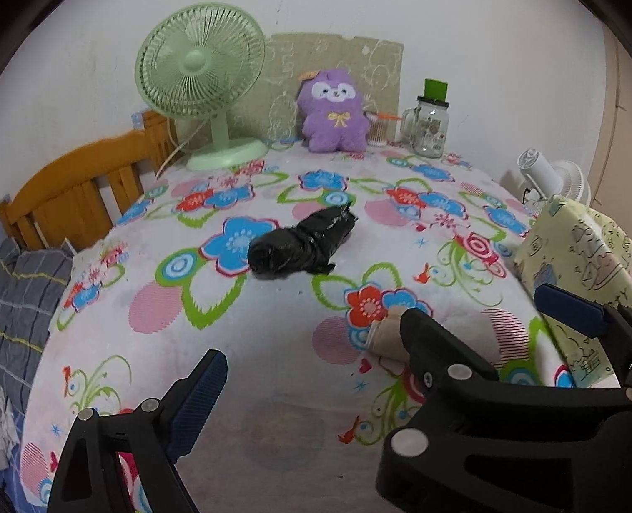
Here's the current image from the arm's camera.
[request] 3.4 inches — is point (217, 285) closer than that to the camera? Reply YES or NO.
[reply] NO
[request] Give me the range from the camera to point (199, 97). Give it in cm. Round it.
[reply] 32
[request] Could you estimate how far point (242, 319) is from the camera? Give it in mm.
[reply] 179
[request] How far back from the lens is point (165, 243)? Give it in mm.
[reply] 255
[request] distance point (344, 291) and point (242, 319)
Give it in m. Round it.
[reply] 0.08
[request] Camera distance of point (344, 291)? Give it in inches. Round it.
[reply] 8
